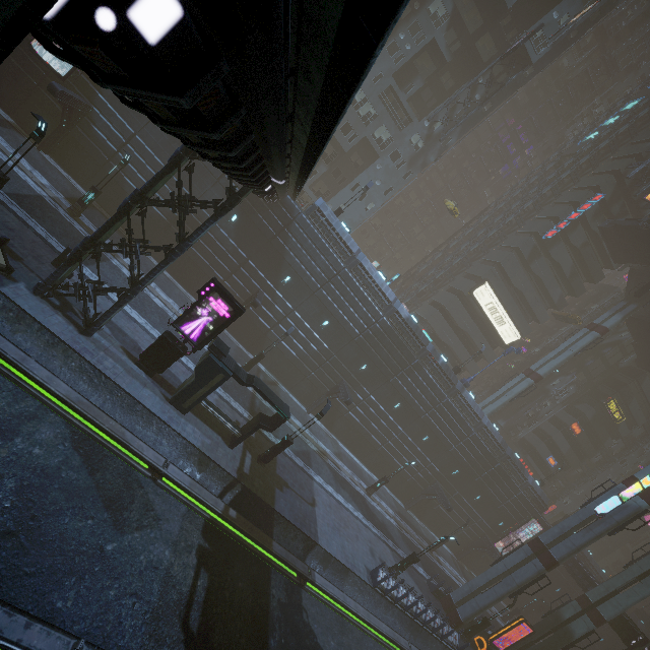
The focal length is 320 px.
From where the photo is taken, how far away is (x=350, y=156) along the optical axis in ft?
143

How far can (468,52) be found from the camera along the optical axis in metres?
37.9

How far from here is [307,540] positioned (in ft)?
62.6

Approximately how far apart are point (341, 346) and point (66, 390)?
22188mm

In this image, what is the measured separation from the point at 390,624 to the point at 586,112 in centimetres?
8886

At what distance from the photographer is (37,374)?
12398 millimetres

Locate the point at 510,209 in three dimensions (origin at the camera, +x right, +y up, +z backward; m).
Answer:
(27.07, 16.84, -47.47)

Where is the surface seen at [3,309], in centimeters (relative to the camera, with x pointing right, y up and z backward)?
(-1297, 64, -1312)

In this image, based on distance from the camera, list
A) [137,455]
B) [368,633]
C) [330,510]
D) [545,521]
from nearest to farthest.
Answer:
[137,455]
[368,633]
[330,510]
[545,521]

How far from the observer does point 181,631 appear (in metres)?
11.3

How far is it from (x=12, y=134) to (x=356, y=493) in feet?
123

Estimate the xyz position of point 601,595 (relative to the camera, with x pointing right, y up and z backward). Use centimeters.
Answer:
(2541, -2485, -2984)

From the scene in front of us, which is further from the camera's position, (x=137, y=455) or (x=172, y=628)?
(x=137, y=455)

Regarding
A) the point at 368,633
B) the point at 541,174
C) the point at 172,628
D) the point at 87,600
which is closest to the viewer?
the point at 87,600

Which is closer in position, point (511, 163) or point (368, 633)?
point (368, 633)

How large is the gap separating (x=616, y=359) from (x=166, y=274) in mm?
62539

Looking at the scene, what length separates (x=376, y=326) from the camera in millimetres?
31172

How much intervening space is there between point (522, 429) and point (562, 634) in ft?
85.8

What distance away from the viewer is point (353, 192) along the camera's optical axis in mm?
40594

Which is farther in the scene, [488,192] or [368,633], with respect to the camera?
[488,192]

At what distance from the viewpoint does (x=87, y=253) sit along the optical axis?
14.8 m

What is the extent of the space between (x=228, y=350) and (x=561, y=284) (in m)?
49.0

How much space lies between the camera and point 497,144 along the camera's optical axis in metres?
63.1
